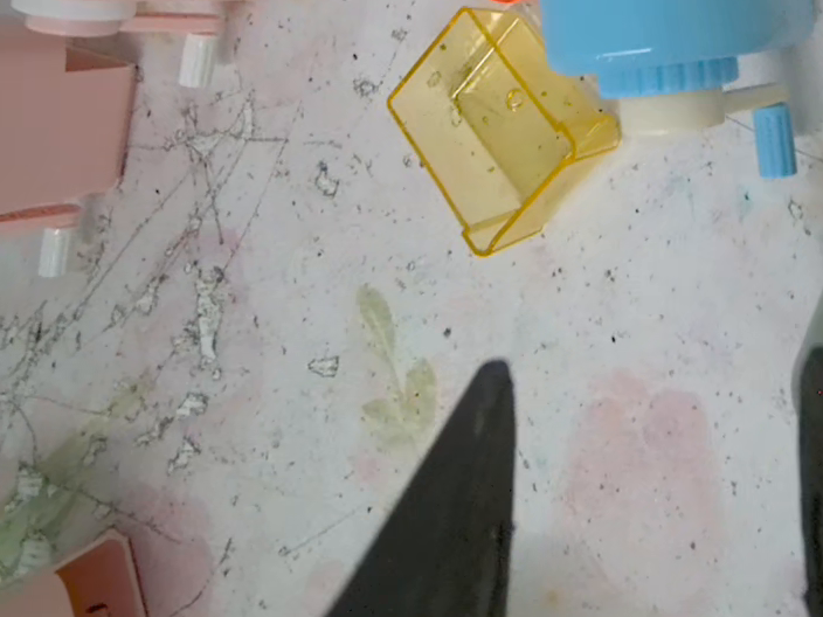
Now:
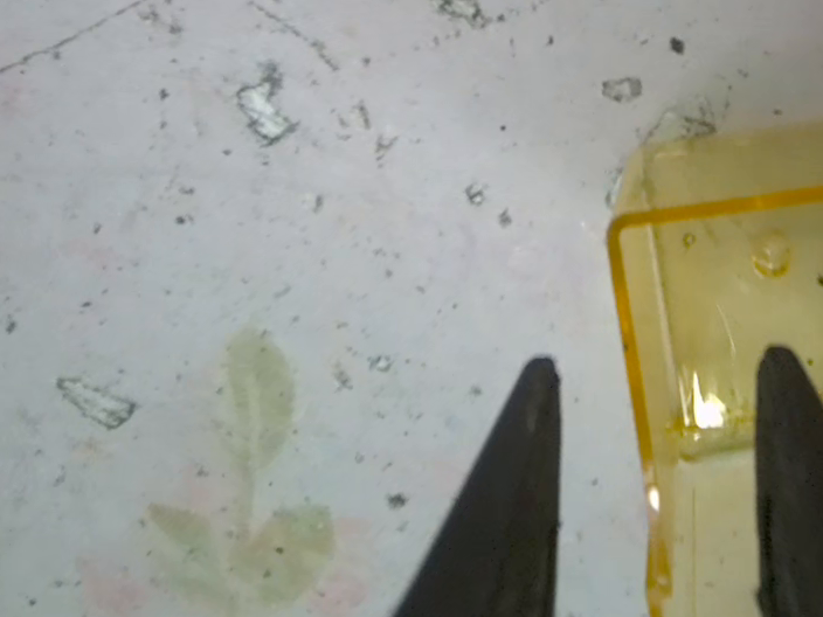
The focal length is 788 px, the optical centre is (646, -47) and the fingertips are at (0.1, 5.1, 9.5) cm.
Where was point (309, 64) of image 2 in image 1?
[331, 152]
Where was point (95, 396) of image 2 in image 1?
[323, 363]
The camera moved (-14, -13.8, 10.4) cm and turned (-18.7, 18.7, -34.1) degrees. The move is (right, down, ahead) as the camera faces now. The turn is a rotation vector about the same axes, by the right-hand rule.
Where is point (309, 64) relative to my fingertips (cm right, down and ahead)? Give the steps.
Same point in image 1: (331, 152)
Lens distortion: small
Without the rotation = (331, 152) rotated by (18.7, -18.7, 34.1) degrees = (-14, -432)
Parallax in y = -432 - 64 = -496 px
Pixels from centre = -432 - (-47) = -385 px
Depth = (focal length * move down - pixels from centre * move ahead) / parallax = (788 * (-13.8) - (-385) * 10.4) / (-496) = (-10874.4 - (-4004)) / (-496) = -6870.4 / (-496) = 13.9 cm
Right of the camera ~ -6.0 cm
Down from the camera ~ 1.8 cm
Offset = (right, down, depth) - fingertips = (-6.0, 1.8, 13.9) - (0.1, 5.1, 9.5) = (-6.1, -3.3, 4.4) cm
Between the fingers? no
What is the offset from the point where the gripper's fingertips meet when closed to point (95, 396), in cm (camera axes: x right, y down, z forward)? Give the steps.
Same point in image 1: (323, 363)
Lens distortion: small
Without the rotation = (323, 363) rotated by (18.7, -18.7, 34.1) degrees = (-129, -218)
Parallax in y = -218 - 396 = -614 px
Pixels from centre = -218 - (-47) = -171 px
Depth = (focal length * move down - pixels from centre * move ahead) / parallax = (788 * (-13.8) - (-171) * 10.4) / (-614) = (-10874.4 - (-1778.4)) / (-614) = -9096 / (-614) = 14.8 cm
Right of the camera ~ -10.4 cm
Down from the camera ~ 7.8 cm
Offset = (right, down, depth) - fingertips = (-10.4, 7.8, 14.8) - (0.1, 5.1, 9.5) = (-10.5, 2.7, 5.3) cm
Between the fingers? no
